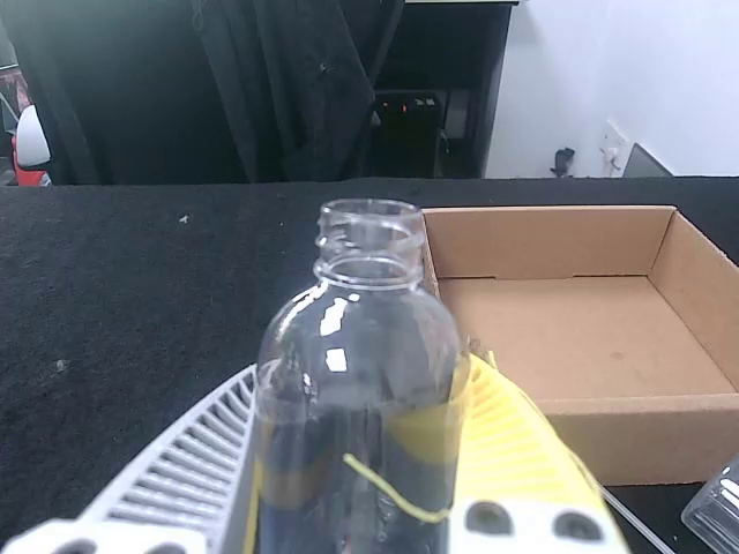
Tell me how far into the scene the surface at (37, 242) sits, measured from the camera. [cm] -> 51.4cm
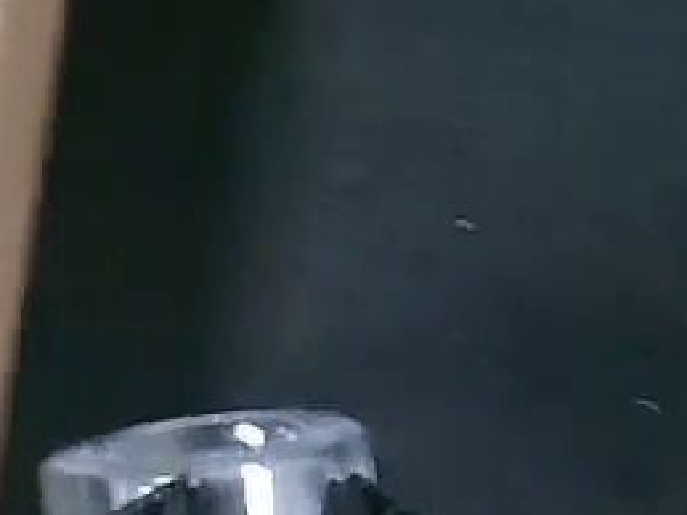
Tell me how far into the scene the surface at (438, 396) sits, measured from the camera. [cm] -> 18.1cm
